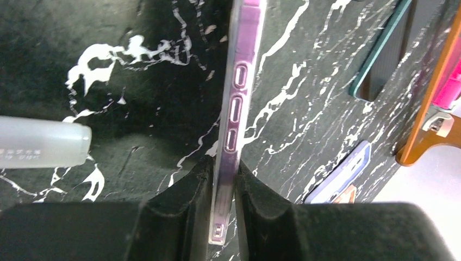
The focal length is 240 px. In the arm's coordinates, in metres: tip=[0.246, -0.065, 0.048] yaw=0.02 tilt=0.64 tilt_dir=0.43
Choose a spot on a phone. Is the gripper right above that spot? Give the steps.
Phone: at (236, 117)
Where the gripper would land: (196, 134)
Offset right in the picture ≈ -0.012 m, after correcting for the viewing angle (in raw pixels, the point is right of the landing spot)
Offset up in the picture ≈ 0.052 m
Picture right, in the arm's axes = (cos(yaw), sin(yaw)) = (cos(0.02), sin(0.02)) = (1.000, 0.020)
Picture up, in the arm's axes = (-sin(yaw), cos(yaw)) = (-0.020, 1.000)
Move = offset right × picture right + offset up × picture up = -0.012 × (1.000, 0.020) + 0.052 × (-0.020, 1.000) = (-0.013, 0.052) m
Goal = tip + move = (0.246, -0.065) + (-0.013, 0.052) = (0.233, -0.013) m
Length of the move = √((-0.013)² + 0.052²) = 0.054 m
Lined up (within 0.02 m)? 0.054 ≥ 0.02, so no
